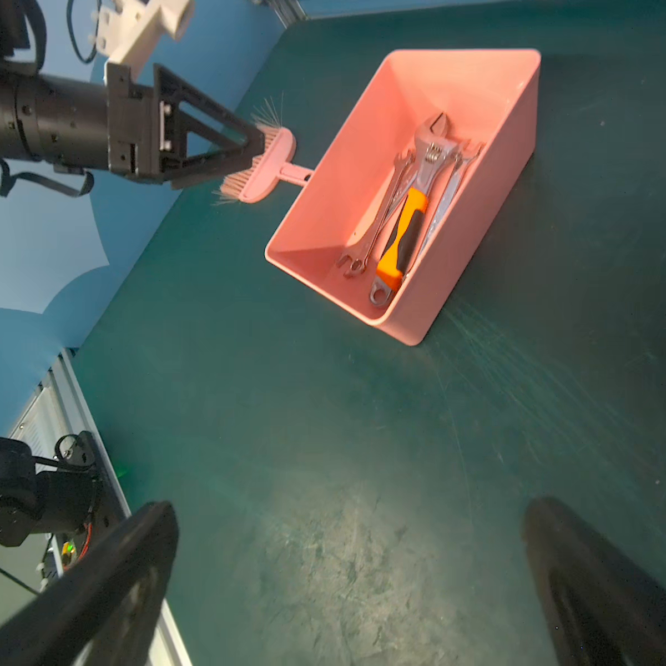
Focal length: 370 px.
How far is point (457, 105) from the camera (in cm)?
36.9
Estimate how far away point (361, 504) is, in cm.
31.0
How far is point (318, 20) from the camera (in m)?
0.665
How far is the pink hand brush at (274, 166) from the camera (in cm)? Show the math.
True size ≈ 11.2 cm
Edges: (252, 203), (293, 136)
Apparent size = √((293 - 252)² + (203 - 136)²) = 79 px
Depth = focal length · true size / apparent size = 370 · 11.2 / 79 = 52.5 cm
